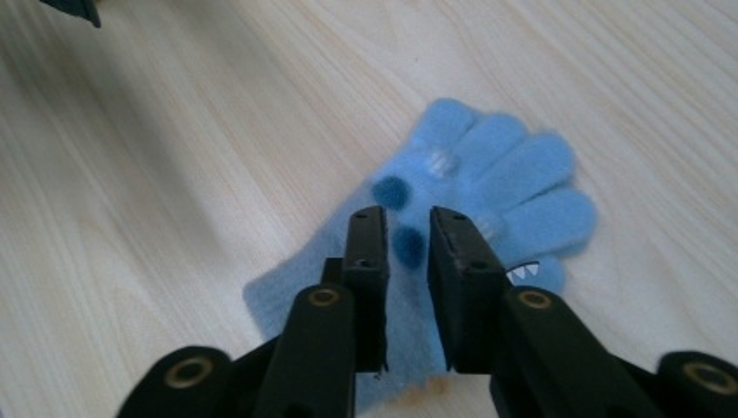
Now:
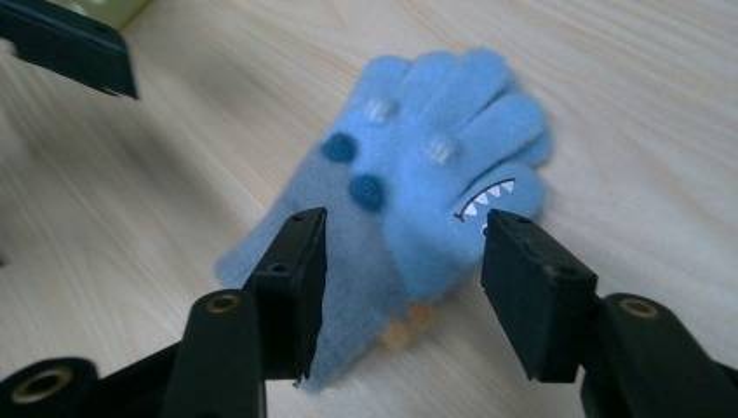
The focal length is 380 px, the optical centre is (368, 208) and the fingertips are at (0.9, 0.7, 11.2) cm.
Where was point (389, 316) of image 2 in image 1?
[408, 383]
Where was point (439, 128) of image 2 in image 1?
[490, 202]
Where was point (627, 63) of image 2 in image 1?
[666, 167]
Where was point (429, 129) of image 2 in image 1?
[480, 202]
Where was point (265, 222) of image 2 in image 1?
[303, 256]
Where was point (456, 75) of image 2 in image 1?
[523, 154]
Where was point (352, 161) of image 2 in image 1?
[402, 208]
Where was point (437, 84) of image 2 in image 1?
[501, 155]
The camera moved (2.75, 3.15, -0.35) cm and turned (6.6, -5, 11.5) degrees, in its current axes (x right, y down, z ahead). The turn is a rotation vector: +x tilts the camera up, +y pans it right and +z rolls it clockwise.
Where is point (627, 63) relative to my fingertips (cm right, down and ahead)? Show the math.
Same point in image 1: (666, 167)
Lens distortion: small
Corrected for the turn = (666, 167) rotated by (-6.6, 5, -11.5) degrees = (707, 144)
Parallax in y = 144 - 63 = 81 px
Pixels from centre = 144 - 208 = -64 px
Depth = (focal length * move down - pixels from centre * move ahead) / parallax = (380 * 3.15 - (-64) * (-0.35)) / 81 = (1197 - 22.4) / 81 = 1174.6 / 81 = 14.5 cm
Right of the camera ~ 10.0 cm
Down from the camera ~ -5.6 cm
From the fingertips = (right, down, depth) - fingertips = (10.0, -5.6, 14.5) - (0.9, 0.7, 11.2) = (9.1, -6.3, 3.3) cm
Is that point where the fingertips would close? no
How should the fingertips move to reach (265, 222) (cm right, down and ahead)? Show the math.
Same point in image 1: (303, 256)
Lens distortion: small
Corrected for the turn = (303, 256) rotated by (-6.6, 5, -11.5) degrees = (351, 309)
Parallax in y = 309 - 222 = 87 px
Pixels from centre = 309 - 208 = 101 px
Depth = (focal length * move down - pixels from centre * move ahead) / parallax = (380 * 3.15 - 101 * (-0.35)) / 87 = (1197 - (-35.35)) / 87 = 1232.35 / 87 = 14.2 cm
Right of the camera = (x - centre x) * depth / focal length = (265 - 368) * 14.2 / 380 = -3.8 cm
Down from the camera = (y - centre y) * depth / focal length = (222 - 208) * 14.2 / 380 = 0.5 cm
From the fingertips = (right, down, depth) - fingertips = (-3.8, 0.5, 14.2) - (0.9, 0.7, 11.2) = (-4.7, -0.2, 3.0) cm
Is that point where the fingertips would close? no
